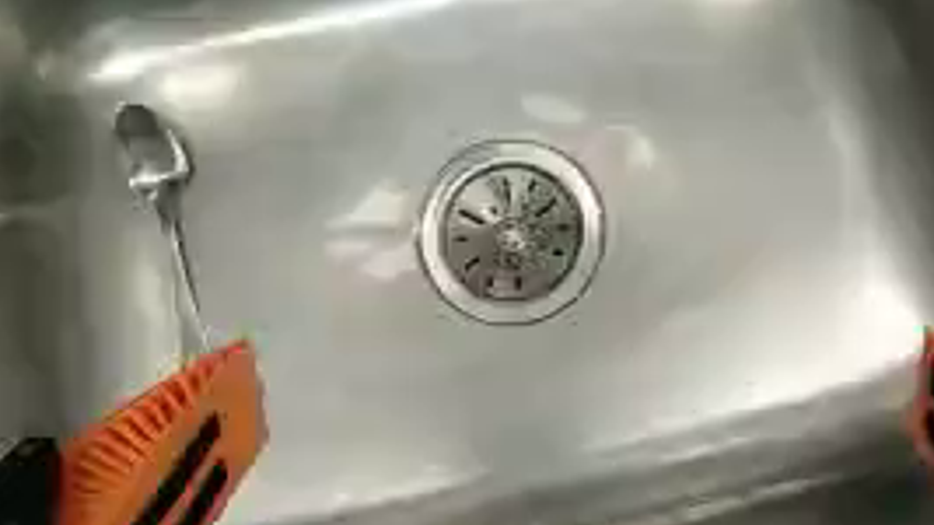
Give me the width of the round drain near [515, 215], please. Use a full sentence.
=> The true width of the round drain near [515, 215] is 11 cm.
